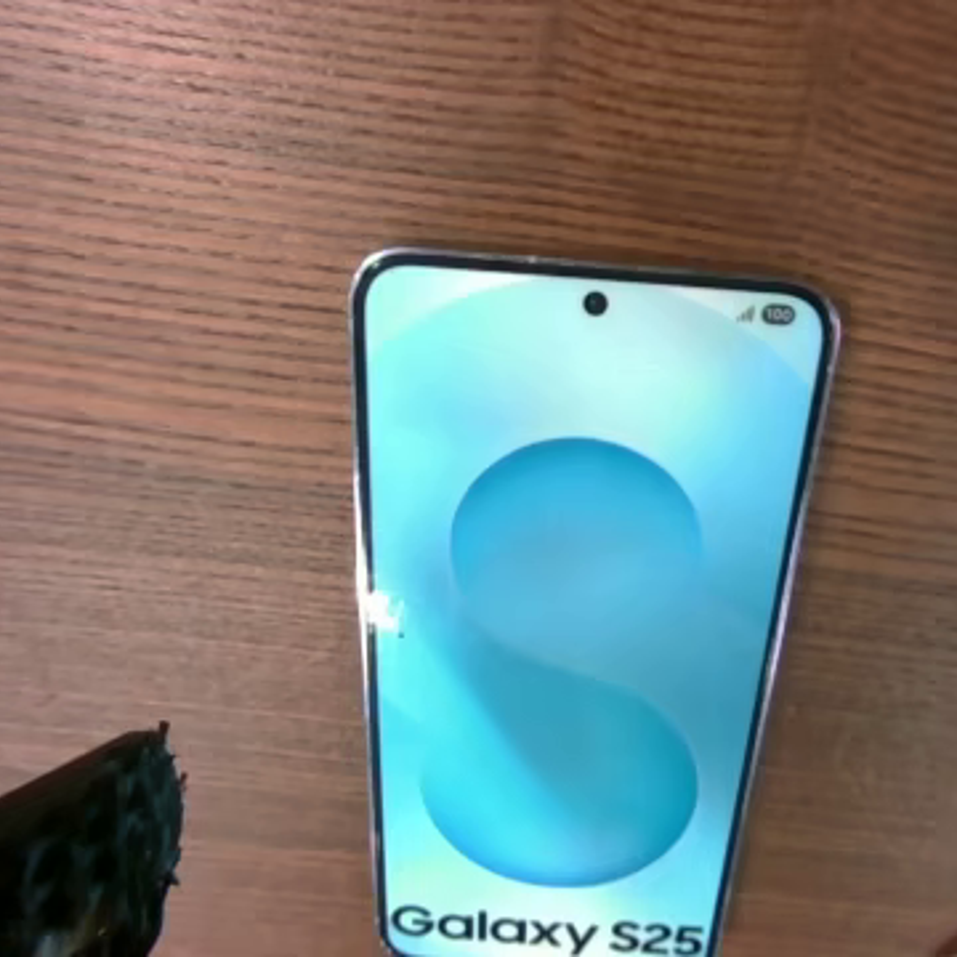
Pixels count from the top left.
Is the arm lined up on the phone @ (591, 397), give or take 1cm? Return a boolean. Answer: false
What forward distance along the gripper's axis separates the fingertips from the phone, in cm? Answer: 5.1cm
